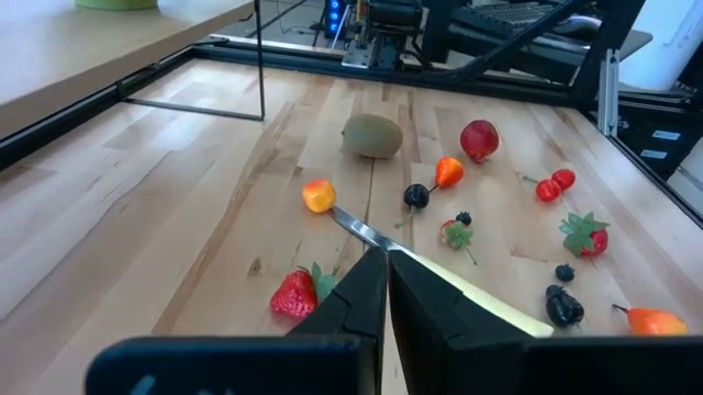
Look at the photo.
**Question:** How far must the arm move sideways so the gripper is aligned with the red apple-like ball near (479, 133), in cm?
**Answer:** 14.2 centimeters right.

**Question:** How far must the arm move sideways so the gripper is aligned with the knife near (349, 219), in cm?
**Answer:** 1.5 centimeters left.

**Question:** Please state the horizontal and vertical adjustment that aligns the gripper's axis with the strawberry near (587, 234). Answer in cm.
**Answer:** 20.0 centimeters right / 8.2 centimeters down.

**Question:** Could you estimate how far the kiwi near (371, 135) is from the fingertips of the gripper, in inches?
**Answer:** 12.4 inches.

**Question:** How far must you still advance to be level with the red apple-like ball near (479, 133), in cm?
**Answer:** 34.4 centimeters.

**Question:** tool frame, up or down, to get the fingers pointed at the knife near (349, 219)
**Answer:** Down.

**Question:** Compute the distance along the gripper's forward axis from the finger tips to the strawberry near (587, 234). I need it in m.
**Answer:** 0.194 meters.

